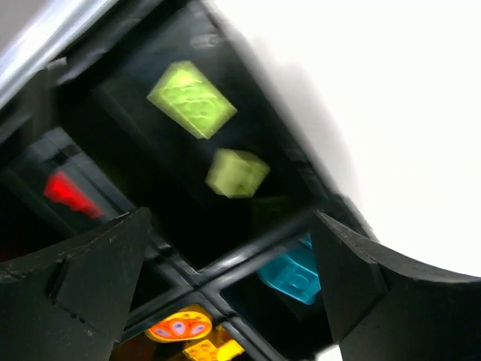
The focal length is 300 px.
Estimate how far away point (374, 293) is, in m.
0.078
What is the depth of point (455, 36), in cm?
22.0
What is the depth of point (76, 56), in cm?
18.7
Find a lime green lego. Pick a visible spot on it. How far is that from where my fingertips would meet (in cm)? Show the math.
Where the fingertips would meet: pixel (228, 216), depth ≈ 14.9 cm
Lime green lego: pixel (184, 94), depth ≈ 21.0 cm
Forward = object depth - fingertip depth = 21.0 - 14.9 = 6.1 cm
Right of the fingertips ≈ -3.4 cm
Down from the fingertips ≈ -8.0 cm
Distance = sqrt(forward^2 + right^2 + down^2) = sqrt(6.1^2 + (-3.4)^2 + (-8.0)^2) = 10.6 cm
